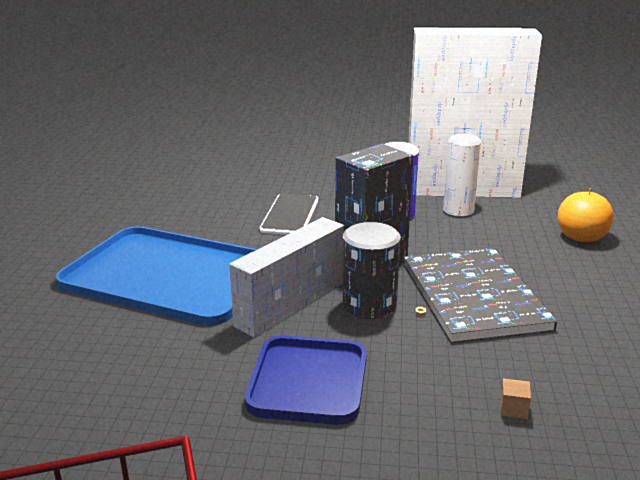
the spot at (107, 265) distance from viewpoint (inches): 42.7
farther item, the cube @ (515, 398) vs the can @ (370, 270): can
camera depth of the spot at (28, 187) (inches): 53.7
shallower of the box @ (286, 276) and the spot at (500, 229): box @ (286, 276)
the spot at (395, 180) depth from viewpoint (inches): 40.1
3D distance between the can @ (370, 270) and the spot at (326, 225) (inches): 4.3
